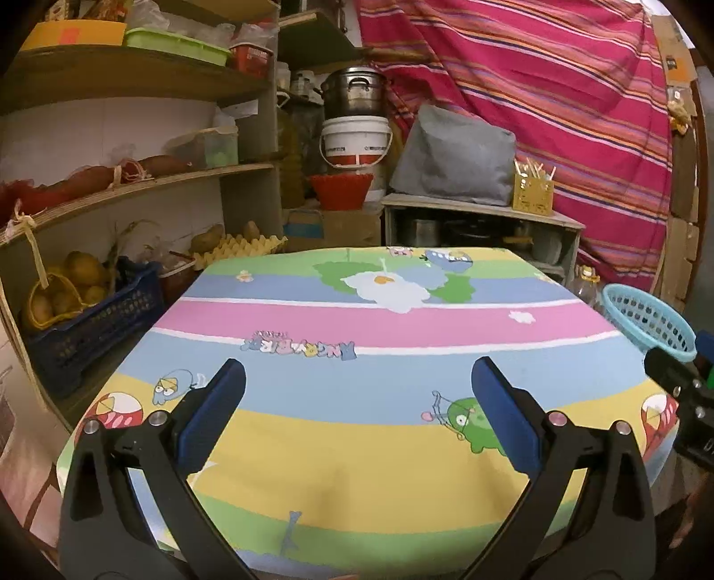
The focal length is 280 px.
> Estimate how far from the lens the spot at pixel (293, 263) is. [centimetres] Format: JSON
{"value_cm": 56.0}
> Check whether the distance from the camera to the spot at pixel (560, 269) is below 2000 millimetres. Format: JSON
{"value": true}
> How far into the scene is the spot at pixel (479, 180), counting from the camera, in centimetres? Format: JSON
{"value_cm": 88.8}
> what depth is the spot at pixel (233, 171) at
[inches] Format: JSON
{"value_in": 25.7}
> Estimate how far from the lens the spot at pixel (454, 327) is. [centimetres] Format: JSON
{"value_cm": 33.7}
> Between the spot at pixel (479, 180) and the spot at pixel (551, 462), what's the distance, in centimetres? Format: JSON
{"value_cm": 102.3}
